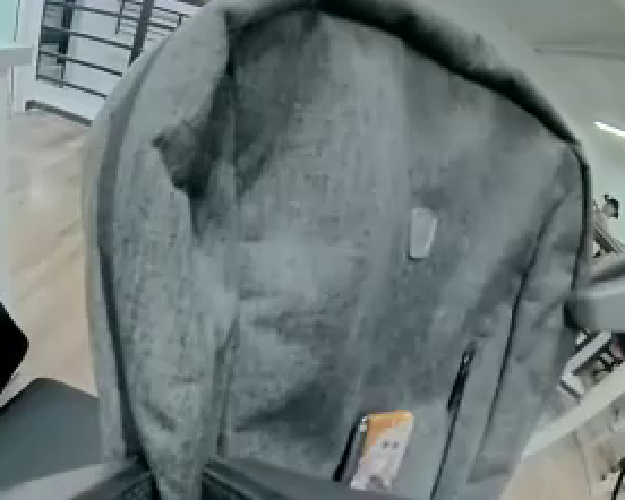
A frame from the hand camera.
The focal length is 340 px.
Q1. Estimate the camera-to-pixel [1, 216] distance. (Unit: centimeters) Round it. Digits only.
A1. 38

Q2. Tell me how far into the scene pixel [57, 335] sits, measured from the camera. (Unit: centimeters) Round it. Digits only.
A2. 75

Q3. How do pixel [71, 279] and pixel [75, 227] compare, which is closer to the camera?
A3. pixel [71, 279]

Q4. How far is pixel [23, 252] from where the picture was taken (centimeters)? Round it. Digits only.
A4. 89

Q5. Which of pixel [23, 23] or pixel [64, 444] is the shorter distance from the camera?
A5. pixel [64, 444]

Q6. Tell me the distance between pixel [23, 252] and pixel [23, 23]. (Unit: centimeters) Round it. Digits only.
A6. 170

